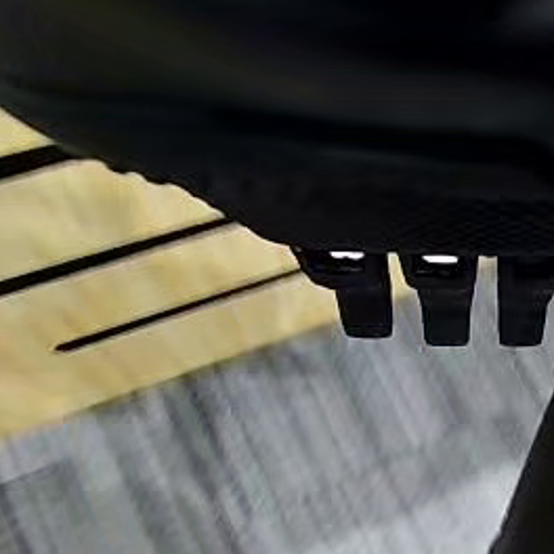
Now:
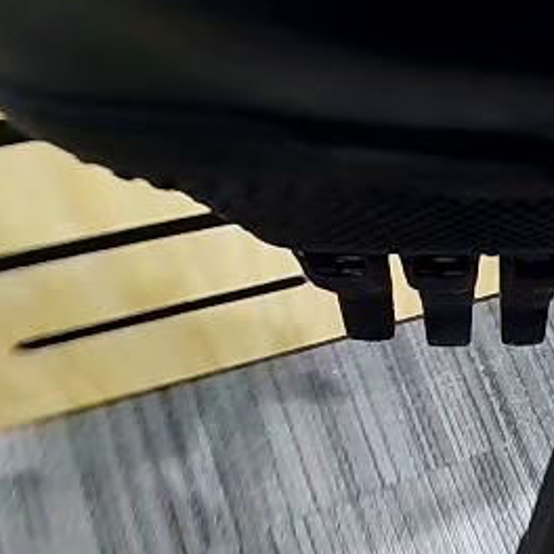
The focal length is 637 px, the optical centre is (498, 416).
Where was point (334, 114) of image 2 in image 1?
on the gripper
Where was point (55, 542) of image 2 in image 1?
[102, 525]
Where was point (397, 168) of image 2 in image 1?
on the gripper
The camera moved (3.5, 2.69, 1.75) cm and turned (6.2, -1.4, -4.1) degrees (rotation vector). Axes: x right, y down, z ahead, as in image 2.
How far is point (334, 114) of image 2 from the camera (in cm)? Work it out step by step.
In image 1: it moves with the camera, so can't triangulate
Depth ~ 5.4 cm
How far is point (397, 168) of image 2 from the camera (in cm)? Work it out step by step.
In image 1: it moves with the camera, so can't triangulate
Depth ~ 6.0 cm
